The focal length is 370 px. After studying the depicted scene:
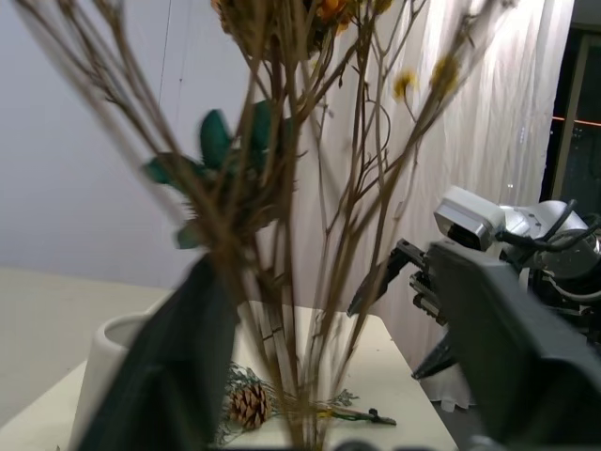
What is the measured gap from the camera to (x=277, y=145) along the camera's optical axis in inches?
3.05

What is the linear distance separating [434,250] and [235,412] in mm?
286

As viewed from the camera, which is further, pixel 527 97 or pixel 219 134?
pixel 527 97

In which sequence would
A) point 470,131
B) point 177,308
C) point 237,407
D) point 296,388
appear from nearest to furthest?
point 177,308
point 296,388
point 237,407
point 470,131

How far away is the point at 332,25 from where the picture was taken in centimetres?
9.1

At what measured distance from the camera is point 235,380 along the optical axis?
1.109 ft

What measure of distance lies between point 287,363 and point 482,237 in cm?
25.1

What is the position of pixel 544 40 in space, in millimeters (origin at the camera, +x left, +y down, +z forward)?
(-1032, -794, 1532)

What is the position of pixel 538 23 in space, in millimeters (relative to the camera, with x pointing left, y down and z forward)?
(-995, -858, 1512)

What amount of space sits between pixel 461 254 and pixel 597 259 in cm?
32.7

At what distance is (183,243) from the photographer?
0.094 meters

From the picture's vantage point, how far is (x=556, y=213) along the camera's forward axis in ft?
1.090

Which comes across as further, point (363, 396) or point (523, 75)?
point (523, 75)

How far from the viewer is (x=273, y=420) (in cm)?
35.0

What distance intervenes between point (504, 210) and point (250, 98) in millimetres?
300

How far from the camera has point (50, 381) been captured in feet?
1.207

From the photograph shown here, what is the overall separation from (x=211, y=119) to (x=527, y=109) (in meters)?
1.849

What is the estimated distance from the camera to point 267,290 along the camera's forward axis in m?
0.081

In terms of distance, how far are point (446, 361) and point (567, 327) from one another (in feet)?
0.677

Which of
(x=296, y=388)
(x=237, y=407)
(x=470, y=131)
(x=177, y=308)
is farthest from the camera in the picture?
(x=470, y=131)

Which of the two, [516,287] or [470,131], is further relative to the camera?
[470,131]

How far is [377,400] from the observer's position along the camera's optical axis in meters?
0.414

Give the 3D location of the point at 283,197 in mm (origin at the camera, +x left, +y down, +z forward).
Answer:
(3, -6, 78)
